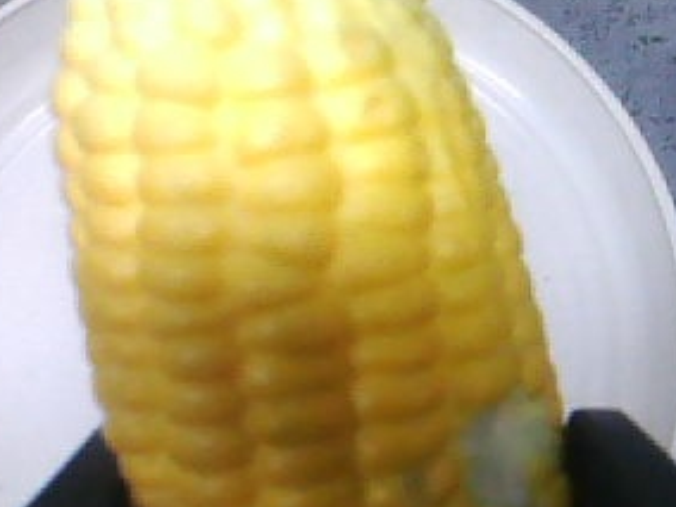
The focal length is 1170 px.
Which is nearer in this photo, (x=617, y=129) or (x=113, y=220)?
(x=113, y=220)

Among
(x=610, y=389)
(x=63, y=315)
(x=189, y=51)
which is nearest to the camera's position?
(x=189, y=51)

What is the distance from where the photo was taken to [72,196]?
99mm

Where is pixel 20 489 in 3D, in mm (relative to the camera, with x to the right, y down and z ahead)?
(-68, 50, 255)

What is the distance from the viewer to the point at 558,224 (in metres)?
0.268

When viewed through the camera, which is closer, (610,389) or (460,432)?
(460,432)

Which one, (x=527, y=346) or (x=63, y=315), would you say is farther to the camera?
(x=63, y=315)

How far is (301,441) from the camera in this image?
9.4 centimetres

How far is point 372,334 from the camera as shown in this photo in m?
0.094

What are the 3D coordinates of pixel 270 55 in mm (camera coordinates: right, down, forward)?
(-5, -16, 91)

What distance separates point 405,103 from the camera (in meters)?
0.094

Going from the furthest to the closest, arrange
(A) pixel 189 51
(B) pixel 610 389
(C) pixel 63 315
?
(C) pixel 63 315 → (B) pixel 610 389 → (A) pixel 189 51

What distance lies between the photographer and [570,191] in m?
0.267

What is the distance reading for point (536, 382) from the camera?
103 millimetres

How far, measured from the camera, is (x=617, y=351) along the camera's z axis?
9.93 inches

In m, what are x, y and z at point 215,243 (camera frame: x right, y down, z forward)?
(-0.010, -0.001, 0.092)

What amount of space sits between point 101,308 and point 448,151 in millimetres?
32

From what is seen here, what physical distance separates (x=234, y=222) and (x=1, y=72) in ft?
0.677

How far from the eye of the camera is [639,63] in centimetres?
29.5

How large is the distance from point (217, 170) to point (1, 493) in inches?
7.24

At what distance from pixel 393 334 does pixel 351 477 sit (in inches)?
0.47
